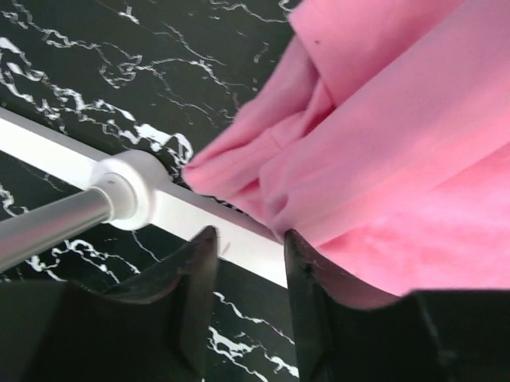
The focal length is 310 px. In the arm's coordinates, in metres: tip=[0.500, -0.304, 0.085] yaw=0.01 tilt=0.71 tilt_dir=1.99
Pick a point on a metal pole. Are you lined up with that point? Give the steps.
Metal pole: at (48, 227)
Where the gripper would land if it went straight down: (266, 220)
Offset right in the picture ≈ -0.112 m
Offset up in the picture ≈ -0.005 m
Picture right, in the arm's axes = (cos(yaw), sin(yaw)) = (cos(0.01), sin(0.01)) = (1.000, 0.010)
Picture up, in the arm's axes = (-sin(yaw), cos(yaw)) = (-0.010, 1.000)
Move = offset right · picture right + offset up · picture up = -0.112 · (1.000, 0.010) + (-0.005) · (-0.010, 1.000) = (-0.112, -0.006) m
Goal = tip + move = (0.500, -0.304) + (-0.112, -0.006) = (0.388, -0.310) m
Length of the move = √((-0.112)² + (-0.006)²) = 0.112 m
Lined up (within 0.02 m)? 0.112 ≥ 0.02, so no
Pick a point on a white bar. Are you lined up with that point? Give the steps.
White bar: at (48, 148)
Where the gripper would land if it went straight down: (266, 220)
Offset right in the picture ≈ -0.191 m
Offset up in the picture ≈ 0.030 m
Picture right, in the arm's axes = (cos(yaw), sin(yaw)) = (cos(0.01), sin(0.01)) = (1.000, 0.010)
Picture up, in the arm's axes = (-sin(yaw), cos(yaw)) = (-0.010, 1.000)
Move = offset right · picture right + offset up · picture up = -0.191 · (1.000, 0.010) + 0.030 · (-0.010, 1.000) = (-0.191, 0.028) m
Goal = tip + move = (0.500, -0.304) + (-0.191, 0.028) = (0.309, -0.276) m
Length of the move = √((-0.191)² + 0.028²) = 0.193 m
Lined up (within 0.02 m)? 0.193 ≥ 0.02, so no
